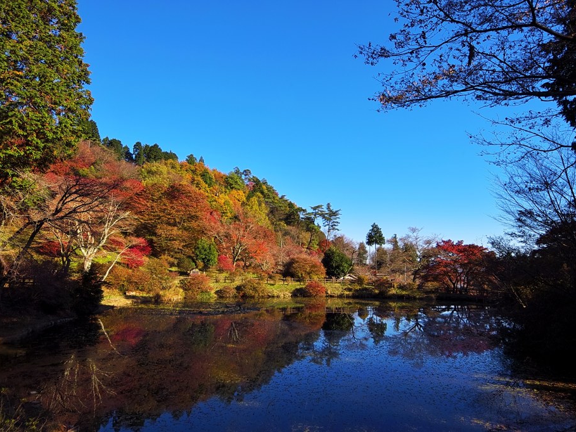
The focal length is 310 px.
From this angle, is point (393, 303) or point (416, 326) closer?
point (416, 326)

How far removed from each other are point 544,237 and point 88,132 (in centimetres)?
1501

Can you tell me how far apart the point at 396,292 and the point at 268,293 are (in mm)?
10337

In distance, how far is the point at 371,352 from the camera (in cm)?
926

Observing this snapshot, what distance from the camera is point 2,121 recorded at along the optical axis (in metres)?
8.06

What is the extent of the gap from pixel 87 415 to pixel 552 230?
12.2 metres

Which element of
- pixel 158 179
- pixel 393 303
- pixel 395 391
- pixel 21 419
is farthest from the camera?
pixel 158 179

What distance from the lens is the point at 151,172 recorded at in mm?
35569

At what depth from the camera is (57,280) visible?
12406mm

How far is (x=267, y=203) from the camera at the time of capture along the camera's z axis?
48125 mm

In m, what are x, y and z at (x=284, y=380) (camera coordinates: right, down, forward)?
(-0.06, 3.67, 6.94)

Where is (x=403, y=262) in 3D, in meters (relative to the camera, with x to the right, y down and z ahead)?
(13.21, 5.29, 34.72)

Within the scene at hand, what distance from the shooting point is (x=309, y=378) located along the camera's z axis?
23.3 ft

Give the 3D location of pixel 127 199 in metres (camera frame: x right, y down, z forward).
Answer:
(-12.44, -1.30, 24.68)

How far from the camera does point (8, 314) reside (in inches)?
404

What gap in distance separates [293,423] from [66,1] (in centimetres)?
1330

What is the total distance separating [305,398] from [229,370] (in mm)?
2208

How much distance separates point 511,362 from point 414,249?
898 inches

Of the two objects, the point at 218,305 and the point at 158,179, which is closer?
the point at 218,305

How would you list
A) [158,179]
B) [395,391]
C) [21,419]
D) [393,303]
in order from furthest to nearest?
[158,179]
[393,303]
[395,391]
[21,419]

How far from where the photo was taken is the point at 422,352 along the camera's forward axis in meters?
9.33

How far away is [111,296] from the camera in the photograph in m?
17.8
